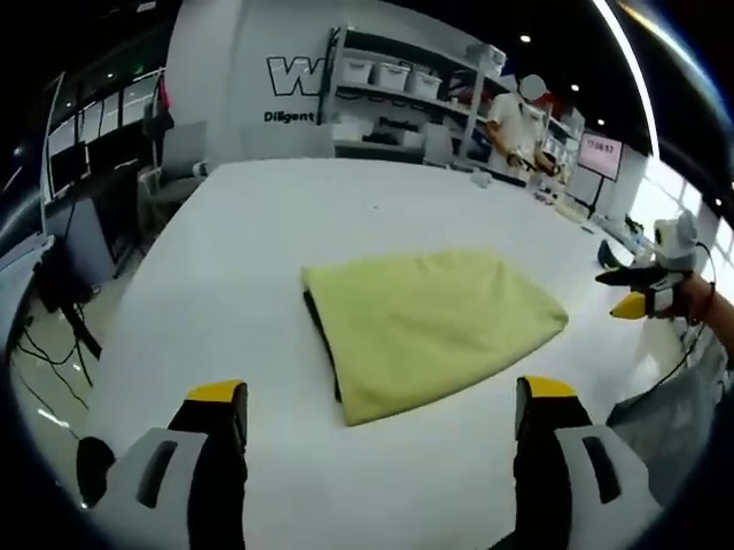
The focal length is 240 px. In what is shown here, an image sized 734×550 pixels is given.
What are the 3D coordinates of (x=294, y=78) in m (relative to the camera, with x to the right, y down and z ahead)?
(-0.805, -2.016, 1.785)

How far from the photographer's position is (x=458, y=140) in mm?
2370

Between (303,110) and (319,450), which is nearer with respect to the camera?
(319,450)

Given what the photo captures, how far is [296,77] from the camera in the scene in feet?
5.856

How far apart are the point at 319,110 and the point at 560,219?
242.1 cm

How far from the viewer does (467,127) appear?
2.150 metres

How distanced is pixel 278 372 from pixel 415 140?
2.520 m

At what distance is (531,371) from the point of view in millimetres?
233

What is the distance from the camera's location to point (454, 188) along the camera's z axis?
853 mm

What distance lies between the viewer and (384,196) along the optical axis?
62.1 cm

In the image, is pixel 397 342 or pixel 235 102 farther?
pixel 235 102

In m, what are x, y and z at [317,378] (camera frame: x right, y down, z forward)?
(-0.051, 0.095, 0.206)

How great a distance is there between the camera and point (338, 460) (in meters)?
0.148

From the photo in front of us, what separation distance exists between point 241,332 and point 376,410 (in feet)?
0.524

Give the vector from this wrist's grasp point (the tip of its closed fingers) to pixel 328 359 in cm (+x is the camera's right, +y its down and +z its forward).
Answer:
(-4.1, 3.1, 10.1)

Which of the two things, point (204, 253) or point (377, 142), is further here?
point (377, 142)

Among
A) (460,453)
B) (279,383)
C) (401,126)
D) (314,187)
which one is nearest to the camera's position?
(460,453)

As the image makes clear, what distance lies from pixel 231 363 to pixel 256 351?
3.0 cm

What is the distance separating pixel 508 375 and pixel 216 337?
1.070 ft

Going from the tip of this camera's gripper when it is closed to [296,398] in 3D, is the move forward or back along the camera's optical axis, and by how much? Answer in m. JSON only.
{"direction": "forward", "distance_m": 0.062}

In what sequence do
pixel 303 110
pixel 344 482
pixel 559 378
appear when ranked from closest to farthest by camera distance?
pixel 344 482
pixel 559 378
pixel 303 110

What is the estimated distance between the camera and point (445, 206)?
2.112ft

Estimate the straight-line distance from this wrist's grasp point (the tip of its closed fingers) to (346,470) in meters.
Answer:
0.102

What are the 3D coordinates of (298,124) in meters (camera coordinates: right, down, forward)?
(-0.781, -1.593, 2.124)

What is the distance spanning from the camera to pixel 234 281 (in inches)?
11.35

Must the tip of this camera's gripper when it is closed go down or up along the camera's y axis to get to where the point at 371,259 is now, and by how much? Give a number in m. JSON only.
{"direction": "up", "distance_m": 0.074}

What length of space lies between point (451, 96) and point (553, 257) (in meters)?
2.777
